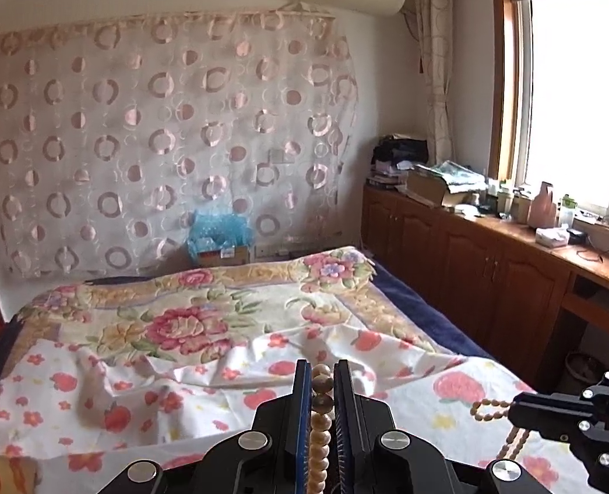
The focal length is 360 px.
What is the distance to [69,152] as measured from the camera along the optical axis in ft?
5.36

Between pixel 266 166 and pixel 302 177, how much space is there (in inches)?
9.34

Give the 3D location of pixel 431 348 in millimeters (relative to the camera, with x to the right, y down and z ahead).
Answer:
(383, 304, 1003)

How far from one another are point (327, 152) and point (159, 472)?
7.353ft

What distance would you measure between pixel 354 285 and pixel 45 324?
116.7 cm

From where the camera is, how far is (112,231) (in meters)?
1.86

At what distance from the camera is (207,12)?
168.9 centimetres

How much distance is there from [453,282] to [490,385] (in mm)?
1350

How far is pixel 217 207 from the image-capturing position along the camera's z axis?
2.11 m

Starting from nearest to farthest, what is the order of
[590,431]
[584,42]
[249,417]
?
1. [590,431]
2. [249,417]
3. [584,42]

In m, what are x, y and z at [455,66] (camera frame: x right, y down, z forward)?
(0.945, -1.192, 1.960)

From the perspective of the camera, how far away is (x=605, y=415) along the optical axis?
0.14 m

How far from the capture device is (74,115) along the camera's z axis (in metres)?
1.58

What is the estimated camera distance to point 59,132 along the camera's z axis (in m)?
1.57

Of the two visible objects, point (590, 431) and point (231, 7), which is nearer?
point (590, 431)

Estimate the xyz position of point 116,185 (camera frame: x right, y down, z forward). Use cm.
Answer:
(-105.4, -36.3, 180.6)

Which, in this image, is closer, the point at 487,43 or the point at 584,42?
the point at 584,42

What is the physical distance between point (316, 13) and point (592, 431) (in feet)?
7.78

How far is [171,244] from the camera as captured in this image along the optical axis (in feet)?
6.71

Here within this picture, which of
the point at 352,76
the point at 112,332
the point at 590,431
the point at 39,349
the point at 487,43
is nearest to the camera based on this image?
the point at 590,431

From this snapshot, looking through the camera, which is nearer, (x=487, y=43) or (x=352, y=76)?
(x=487, y=43)

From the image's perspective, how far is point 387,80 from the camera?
222.5 centimetres

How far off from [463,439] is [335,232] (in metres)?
2.08
